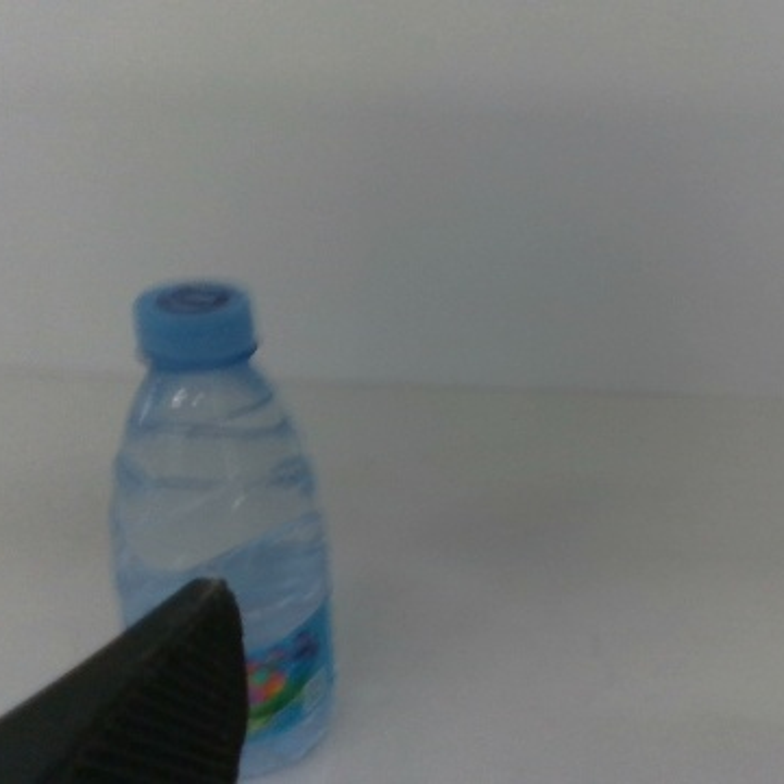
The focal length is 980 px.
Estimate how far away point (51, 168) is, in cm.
53.4
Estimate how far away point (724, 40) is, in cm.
50.8
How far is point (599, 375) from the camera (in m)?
0.595
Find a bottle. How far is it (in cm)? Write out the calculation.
Position in the image: (214, 510)
Edge pixels: (114, 539), (320, 522)
Apparent size = sqrt((320 - 114)^2 + (539 - 522)^2) = 207 px
True size ≈ 5.9 cm
Distance from the camera = focal length * true size / apparent size = 980 * 5.9 / 207 = 27.9 cm
